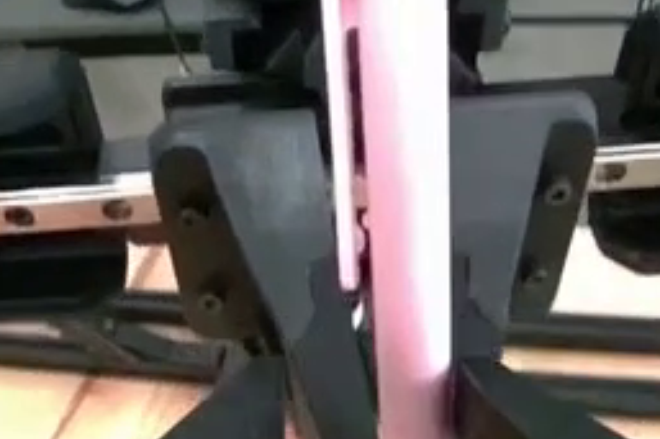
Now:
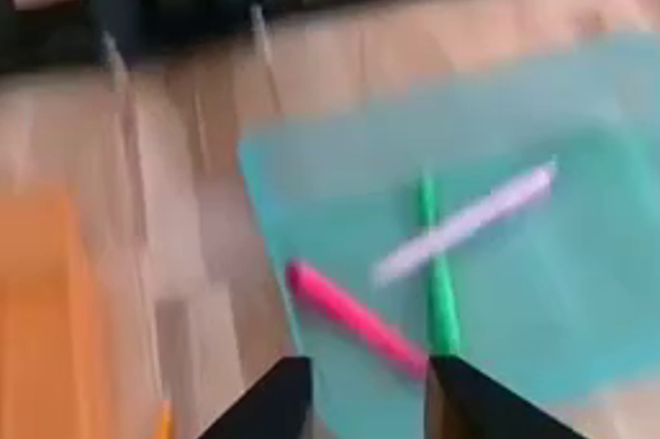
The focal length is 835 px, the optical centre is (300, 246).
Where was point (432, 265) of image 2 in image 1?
out of view
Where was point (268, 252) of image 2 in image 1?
out of view
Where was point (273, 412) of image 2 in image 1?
on the gripper
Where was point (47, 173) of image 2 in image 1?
out of view
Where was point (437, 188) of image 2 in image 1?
out of view
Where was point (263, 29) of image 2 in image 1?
hidden
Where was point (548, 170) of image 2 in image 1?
out of view
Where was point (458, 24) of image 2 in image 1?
out of view
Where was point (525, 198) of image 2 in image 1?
out of view
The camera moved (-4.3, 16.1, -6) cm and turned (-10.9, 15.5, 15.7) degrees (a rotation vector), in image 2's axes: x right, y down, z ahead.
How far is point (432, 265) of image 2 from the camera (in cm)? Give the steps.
Match in image 1: out of view, so can't triangulate
Depth by eye ≈ 47.4 cm
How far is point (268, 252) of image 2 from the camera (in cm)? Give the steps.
Match in image 1: out of view, so can't triangulate
Depth by eye ≈ 50.0 cm
